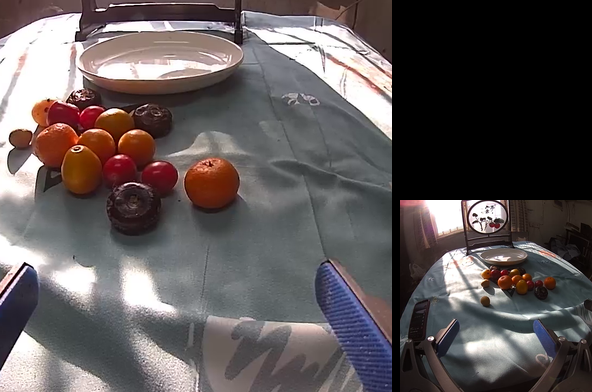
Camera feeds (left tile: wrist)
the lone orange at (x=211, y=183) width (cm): 5
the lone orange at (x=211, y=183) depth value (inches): 10
